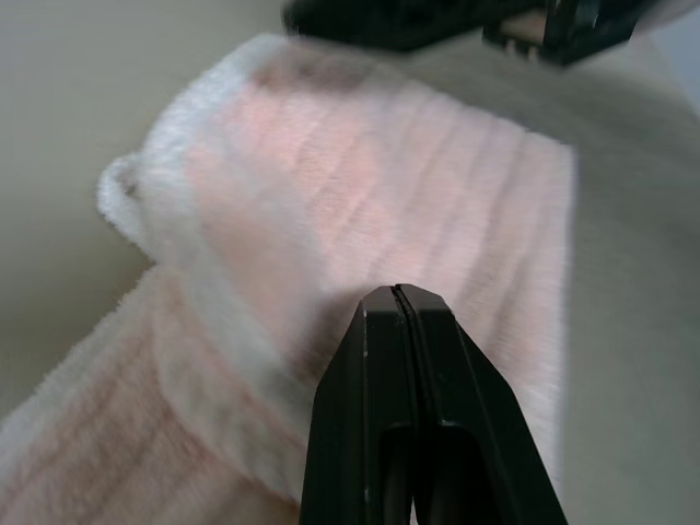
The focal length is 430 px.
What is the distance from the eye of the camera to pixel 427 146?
139mm

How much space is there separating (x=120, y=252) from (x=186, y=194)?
0.020m

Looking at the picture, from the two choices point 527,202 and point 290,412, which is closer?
point 290,412

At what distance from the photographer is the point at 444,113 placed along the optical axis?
6.02 inches

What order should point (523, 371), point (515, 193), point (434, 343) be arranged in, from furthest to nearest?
point (515, 193) → point (523, 371) → point (434, 343)

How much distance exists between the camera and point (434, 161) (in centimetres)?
13.6

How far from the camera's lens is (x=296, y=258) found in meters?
0.096

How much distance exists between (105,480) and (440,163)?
0.385 ft

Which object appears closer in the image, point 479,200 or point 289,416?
point 289,416

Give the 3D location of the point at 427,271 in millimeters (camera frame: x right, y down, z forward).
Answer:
(20, 2, 111)

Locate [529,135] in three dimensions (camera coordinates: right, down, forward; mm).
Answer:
(70, -50, 166)

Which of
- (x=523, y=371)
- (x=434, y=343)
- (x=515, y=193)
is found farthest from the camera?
(x=515, y=193)

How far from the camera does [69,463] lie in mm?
75

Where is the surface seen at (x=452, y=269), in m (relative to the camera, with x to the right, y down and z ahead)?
(0.027, 0.001, 0.113)

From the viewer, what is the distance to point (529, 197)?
5.42 inches

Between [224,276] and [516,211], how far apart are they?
0.090 metres

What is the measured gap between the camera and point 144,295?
90mm

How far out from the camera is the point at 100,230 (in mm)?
104

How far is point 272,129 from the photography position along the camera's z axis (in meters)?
0.123

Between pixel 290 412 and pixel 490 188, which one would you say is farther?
pixel 490 188

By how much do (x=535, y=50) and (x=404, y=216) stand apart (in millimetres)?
70

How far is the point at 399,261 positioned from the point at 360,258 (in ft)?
0.037

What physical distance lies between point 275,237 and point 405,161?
5.3cm
